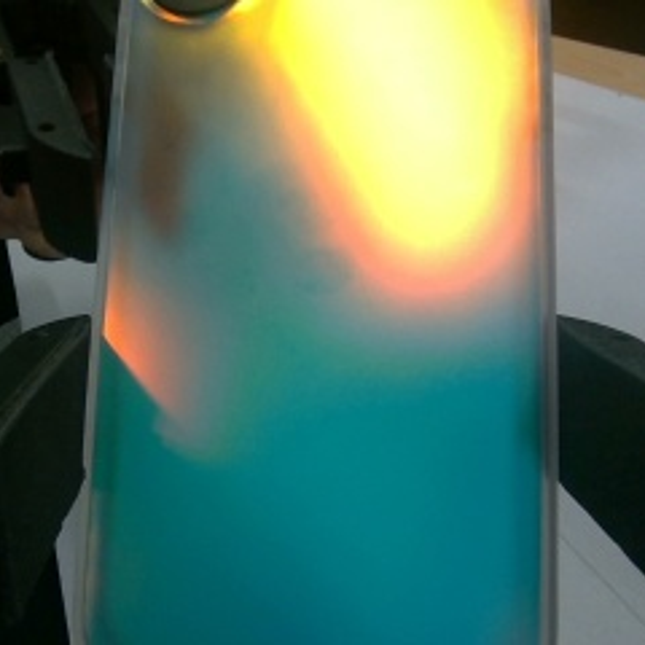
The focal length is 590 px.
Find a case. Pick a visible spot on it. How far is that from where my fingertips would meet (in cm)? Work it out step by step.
Where the fingertips would meet: pixel (308, 356), depth ≈ 11.2 cm
Case: pixel (323, 337), depth ≈ 8.0 cm
Ahead = object depth - fingertip depth = 8.0 - 11.2 = -3.2 cm
Right of the fingertips ≈ 0.0 cm
Down from the fingertips ≈ -0.4 cm
Straight-line distance = √(ahead² + right² + down²) = √((-3.2)² + 0.0² + (-0.4)²) = 3.2 cm
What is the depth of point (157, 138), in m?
0.085
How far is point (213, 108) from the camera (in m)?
0.085
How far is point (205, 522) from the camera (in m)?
0.078
